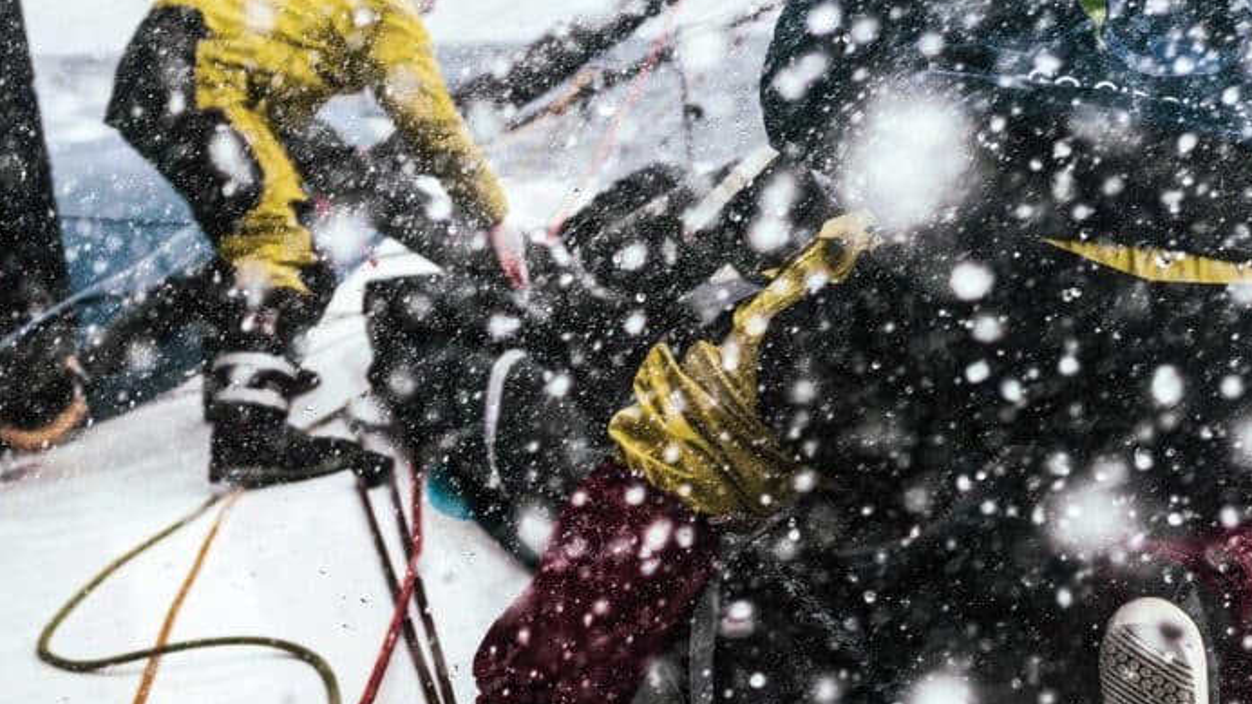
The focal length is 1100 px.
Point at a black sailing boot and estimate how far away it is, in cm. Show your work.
Location: (266, 417)
Endpoints: (216, 355), (369, 485)
Size in pixels = sqrt((369 - 216)^2 + (485 - 355)^2) = 201 px
Actual size ≈ 38.8 cm
Distance from the camera = focal length * actual size / size in pixels = 1100 * 38.8 / 201 = 212.3 cm
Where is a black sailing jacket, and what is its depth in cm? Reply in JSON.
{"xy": [1111, 31], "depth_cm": 106.3}
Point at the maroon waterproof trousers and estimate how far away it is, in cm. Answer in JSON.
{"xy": [672, 558], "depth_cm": 123.7}
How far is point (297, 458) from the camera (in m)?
2.08
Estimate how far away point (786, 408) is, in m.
1.22
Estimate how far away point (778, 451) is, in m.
1.25
